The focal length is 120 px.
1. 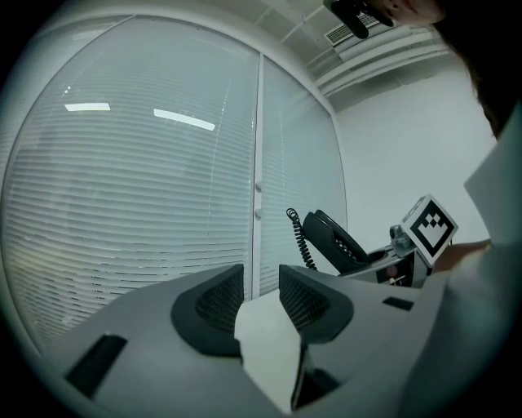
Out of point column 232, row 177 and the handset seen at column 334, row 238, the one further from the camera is point column 232, row 177.
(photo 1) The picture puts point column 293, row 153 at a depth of 654 mm.
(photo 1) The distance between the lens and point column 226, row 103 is 423 mm.
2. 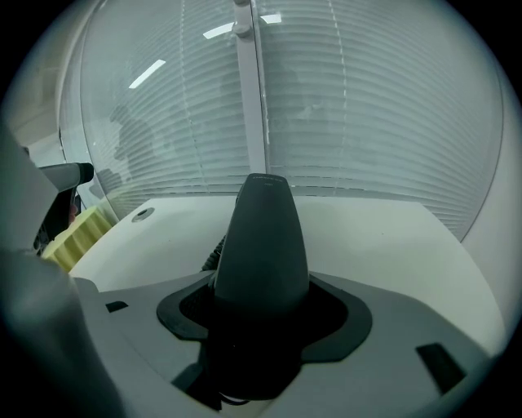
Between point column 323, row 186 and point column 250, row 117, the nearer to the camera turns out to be point column 250, row 117.
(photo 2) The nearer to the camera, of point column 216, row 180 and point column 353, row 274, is point column 353, row 274.
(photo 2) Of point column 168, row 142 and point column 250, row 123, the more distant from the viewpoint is point column 168, row 142.
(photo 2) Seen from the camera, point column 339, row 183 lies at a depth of 250 mm.
